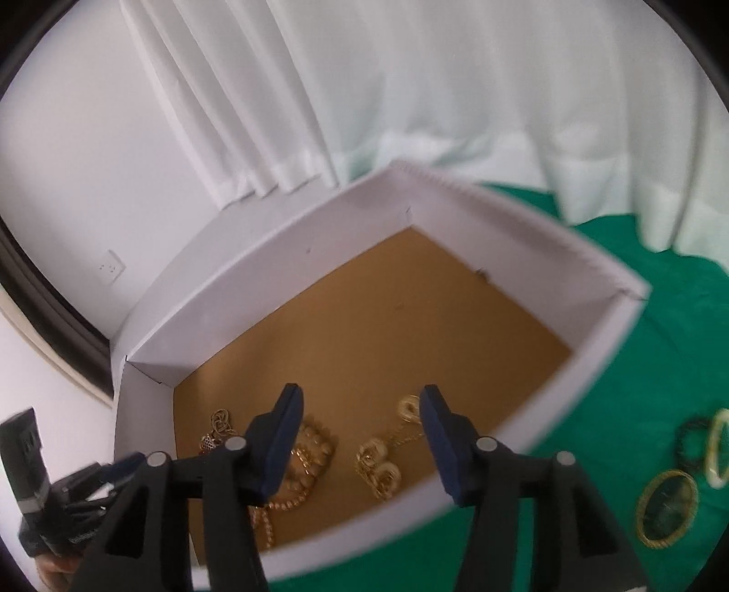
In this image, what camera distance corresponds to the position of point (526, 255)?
0.673 ft

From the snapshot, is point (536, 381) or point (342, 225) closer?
point (536, 381)

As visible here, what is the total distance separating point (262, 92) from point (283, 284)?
511 millimetres

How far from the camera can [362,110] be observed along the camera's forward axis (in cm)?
41.0

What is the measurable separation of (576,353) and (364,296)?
24.2cm

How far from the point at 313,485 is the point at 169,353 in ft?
0.887

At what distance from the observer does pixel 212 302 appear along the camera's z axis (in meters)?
0.317

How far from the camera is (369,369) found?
272 mm

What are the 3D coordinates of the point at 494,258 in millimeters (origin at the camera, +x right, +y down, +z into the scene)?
(132, -54, 252)

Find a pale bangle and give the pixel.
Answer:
[714, 446]

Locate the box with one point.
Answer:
[614, 318]

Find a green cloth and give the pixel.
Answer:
[660,342]

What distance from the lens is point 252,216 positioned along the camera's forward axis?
2.264 ft

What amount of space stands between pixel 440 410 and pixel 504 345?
17.3cm

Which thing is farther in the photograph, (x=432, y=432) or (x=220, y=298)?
(x=220, y=298)

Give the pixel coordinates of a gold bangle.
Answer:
[667, 507]

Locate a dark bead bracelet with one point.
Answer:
[687, 439]

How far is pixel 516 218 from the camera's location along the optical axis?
19.3 cm

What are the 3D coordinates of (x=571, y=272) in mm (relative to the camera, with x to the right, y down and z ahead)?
(156, -30, 163)

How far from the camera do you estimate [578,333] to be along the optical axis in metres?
0.181

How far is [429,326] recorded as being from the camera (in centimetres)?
27.6

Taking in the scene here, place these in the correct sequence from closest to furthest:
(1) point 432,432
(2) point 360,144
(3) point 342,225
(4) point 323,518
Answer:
(1) point 432,432 < (4) point 323,518 < (3) point 342,225 < (2) point 360,144
